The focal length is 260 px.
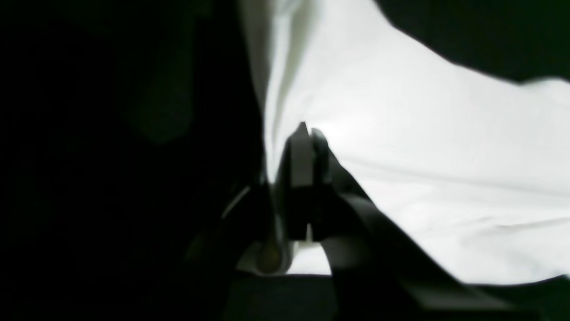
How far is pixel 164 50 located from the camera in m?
0.140

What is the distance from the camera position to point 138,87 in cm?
13.6

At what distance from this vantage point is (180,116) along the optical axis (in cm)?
14.5

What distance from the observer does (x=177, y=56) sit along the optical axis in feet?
0.468

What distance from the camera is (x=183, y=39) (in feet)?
0.469

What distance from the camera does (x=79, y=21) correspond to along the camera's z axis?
128mm

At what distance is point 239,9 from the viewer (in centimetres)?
14.6

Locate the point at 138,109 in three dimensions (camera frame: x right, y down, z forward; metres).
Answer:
(-0.075, -0.026, 0.137)

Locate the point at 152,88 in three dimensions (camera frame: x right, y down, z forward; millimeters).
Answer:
(-68, -37, 138)

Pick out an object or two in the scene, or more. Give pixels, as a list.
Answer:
- white cloth (434, 173)

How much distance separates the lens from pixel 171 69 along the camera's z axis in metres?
0.142
